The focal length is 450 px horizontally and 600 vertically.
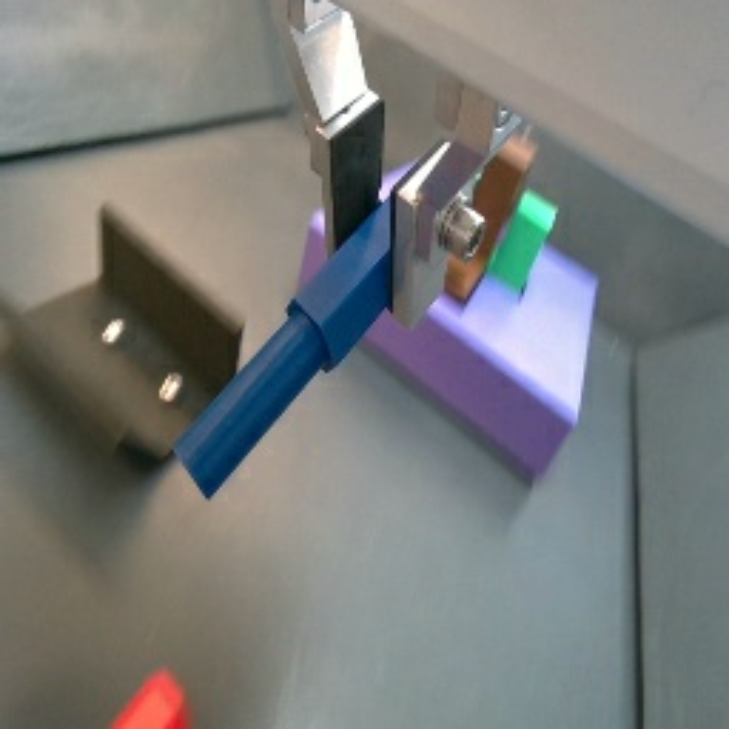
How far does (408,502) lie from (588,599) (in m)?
0.127

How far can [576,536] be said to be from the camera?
0.320m

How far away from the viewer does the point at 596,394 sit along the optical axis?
456mm

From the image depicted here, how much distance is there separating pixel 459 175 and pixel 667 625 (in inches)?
10.79

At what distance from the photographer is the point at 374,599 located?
0.240 m

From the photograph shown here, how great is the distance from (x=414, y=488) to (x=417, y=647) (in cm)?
8.3

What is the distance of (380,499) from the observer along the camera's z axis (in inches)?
11.11

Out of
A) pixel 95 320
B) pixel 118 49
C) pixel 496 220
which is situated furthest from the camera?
pixel 118 49

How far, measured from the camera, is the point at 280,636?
212 millimetres

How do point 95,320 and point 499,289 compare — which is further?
point 499,289

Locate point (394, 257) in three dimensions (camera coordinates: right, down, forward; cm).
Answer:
(1.2, -2.5, 13.8)

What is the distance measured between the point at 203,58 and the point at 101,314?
1.191 ft

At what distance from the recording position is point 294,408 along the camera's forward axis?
12.08 inches

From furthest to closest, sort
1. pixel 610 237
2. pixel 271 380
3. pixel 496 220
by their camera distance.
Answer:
pixel 610 237 → pixel 496 220 → pixel 271 380

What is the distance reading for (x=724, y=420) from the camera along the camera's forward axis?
37.9 centimetres

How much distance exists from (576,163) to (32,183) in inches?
22.46

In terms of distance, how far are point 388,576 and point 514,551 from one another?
95 millimetres

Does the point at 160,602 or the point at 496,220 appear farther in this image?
the point at 496,220

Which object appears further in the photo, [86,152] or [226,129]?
[226,129]

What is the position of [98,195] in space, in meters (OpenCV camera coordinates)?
(-0.225, -0.110, 0.383)

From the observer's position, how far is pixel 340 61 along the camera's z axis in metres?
0.133

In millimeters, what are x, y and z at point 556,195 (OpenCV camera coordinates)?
(251, -159, 553)

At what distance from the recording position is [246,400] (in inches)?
5.13
